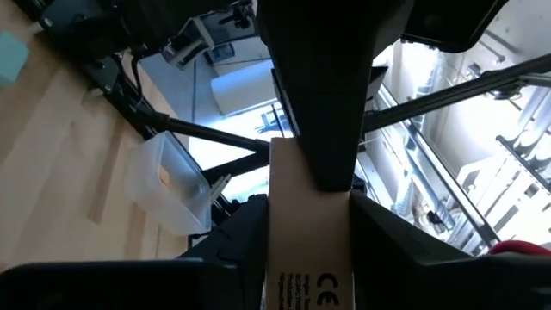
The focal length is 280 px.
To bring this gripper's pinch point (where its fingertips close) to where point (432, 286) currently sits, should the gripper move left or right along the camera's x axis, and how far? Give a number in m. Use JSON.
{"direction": "right", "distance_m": 0.019}

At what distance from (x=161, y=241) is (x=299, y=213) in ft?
1.547

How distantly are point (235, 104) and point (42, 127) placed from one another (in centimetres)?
425.3

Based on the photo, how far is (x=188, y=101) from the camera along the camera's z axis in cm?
343.8

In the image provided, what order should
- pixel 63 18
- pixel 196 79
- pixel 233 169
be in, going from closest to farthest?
pixel 63 18 → pixel 233 169 → pixel 196 79

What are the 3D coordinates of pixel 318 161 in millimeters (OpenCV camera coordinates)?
(14, 1, 96)

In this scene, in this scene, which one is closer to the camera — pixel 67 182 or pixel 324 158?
pixel 324 158

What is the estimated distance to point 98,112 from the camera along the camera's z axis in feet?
1.432

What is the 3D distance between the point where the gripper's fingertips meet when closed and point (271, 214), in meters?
0.019

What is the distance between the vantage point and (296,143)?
103 millimetres

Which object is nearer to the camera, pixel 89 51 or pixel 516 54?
pixel 89 51

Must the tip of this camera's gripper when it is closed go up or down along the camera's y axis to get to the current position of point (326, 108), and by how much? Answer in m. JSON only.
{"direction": "up", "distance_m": 0.036}

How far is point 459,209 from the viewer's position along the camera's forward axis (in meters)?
3.479

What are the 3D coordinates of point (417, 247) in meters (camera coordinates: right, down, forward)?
(0.032, 0.020, 0.063)

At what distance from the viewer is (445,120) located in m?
3.434

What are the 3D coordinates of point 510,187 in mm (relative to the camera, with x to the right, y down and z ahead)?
(2161, 273, 2570)

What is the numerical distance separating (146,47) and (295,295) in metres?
0.462

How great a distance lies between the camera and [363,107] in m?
0.096

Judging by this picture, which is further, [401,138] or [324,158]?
[401,138]

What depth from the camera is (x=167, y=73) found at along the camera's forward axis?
309.2 centimetres

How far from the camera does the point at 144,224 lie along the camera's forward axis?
46.2cm

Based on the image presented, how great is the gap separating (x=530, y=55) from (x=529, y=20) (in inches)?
12.01

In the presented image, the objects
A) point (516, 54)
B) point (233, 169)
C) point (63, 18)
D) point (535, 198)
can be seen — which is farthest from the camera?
point (516, 54)

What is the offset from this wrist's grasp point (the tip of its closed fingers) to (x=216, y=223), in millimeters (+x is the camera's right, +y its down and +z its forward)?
(-193, 175, 717)

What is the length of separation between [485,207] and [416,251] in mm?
3561

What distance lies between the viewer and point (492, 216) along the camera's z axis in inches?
110.53

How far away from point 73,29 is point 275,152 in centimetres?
45.8
